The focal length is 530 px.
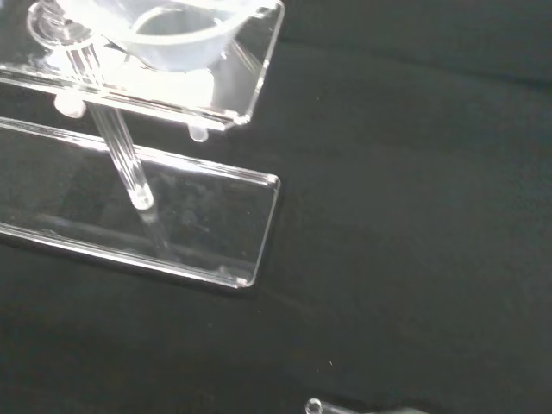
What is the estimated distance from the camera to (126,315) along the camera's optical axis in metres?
0.375

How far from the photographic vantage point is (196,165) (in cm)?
43.4

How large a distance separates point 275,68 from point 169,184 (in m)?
0.154

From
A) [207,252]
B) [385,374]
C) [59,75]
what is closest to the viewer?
[59,75]

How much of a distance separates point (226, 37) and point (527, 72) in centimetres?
38.4

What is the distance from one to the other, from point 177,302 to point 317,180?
0.487 feet

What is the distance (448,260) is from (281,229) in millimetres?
129

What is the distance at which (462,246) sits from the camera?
1.341 feet

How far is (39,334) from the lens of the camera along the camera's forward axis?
1.203 ft

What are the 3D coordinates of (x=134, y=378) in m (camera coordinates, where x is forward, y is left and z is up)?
(0.354, 0.096, -0.114)

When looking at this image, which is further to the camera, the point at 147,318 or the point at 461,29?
the point at 461,29

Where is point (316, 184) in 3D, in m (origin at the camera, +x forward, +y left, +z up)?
(0.431, -0.031, 0.020)

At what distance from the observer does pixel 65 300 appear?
379 millimetres

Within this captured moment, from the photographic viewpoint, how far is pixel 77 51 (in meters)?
0.248

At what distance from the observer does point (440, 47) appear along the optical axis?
20.03 inches

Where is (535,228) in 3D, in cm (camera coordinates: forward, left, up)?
(41.8, -20.1, -1.7)

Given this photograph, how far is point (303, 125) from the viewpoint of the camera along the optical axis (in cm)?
46.0

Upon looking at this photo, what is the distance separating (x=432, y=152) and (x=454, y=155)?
1.8 cm

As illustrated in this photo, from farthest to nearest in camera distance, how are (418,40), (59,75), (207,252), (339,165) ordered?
(418,40), (339,165), (207,252), (59,75)

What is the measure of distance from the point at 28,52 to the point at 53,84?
22 millimetres

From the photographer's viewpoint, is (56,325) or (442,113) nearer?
(56,325)

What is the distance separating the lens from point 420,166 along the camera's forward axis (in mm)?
443

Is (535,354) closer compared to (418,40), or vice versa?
(535,354)
